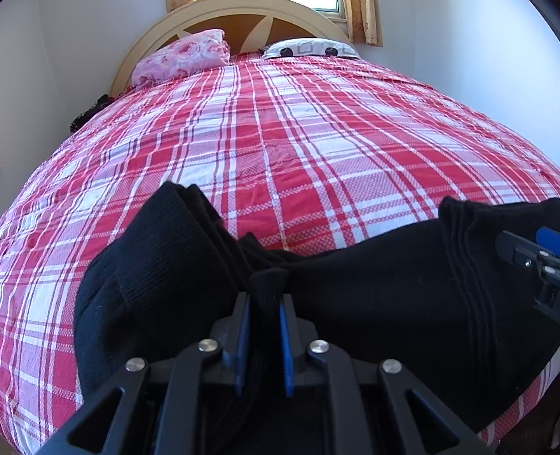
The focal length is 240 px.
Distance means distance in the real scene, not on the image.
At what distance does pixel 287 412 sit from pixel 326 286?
7.0 centimetres

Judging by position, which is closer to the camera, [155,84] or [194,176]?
[194,176]

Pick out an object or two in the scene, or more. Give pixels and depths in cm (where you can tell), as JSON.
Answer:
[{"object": "bed", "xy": [291, 150], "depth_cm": 27.1}, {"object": "curved headboard", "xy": [240, 14]}, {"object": "white patterned pillow", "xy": [310, 49], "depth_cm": 111.5}, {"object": "pink pillow", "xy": [182, 57], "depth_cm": 92.4}]

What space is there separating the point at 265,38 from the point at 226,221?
173.0cm

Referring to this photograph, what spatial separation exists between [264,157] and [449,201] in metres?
0.203

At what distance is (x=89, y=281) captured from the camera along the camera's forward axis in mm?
108

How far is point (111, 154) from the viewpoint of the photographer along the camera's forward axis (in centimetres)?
34.3

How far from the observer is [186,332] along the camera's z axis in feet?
0.305

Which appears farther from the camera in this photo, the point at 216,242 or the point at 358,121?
the point at 358,121

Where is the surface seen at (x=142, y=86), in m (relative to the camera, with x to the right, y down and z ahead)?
(-0.715, -0.777, 0.955)

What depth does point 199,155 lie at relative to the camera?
0.294 m

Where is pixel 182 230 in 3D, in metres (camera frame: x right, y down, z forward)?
(-0.046, 0.001, 0.106)

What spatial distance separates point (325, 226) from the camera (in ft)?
0.581

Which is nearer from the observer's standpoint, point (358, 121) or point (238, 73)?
point (358, 121)

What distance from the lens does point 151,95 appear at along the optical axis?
762 millimetres

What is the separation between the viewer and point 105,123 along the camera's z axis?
22.18 inches

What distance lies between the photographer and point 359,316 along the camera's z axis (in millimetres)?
107

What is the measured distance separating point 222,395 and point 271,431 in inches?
2.32
